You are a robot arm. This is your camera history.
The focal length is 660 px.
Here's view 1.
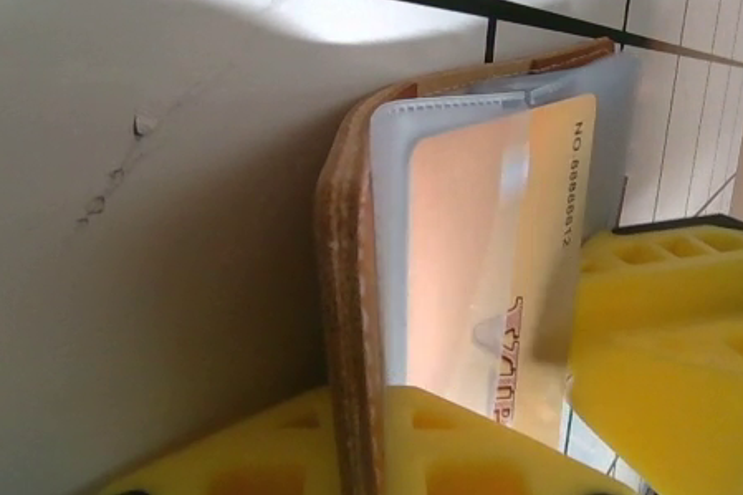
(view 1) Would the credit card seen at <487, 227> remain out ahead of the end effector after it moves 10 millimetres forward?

Yes

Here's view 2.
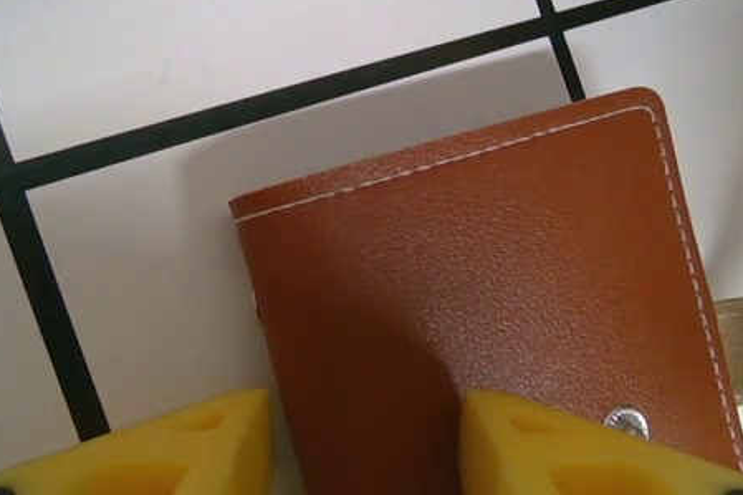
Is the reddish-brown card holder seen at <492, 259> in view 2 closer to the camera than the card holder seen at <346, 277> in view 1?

No

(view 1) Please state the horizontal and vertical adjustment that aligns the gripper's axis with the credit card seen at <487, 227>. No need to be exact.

Right by 19 millimetres; up by 20 millimetres

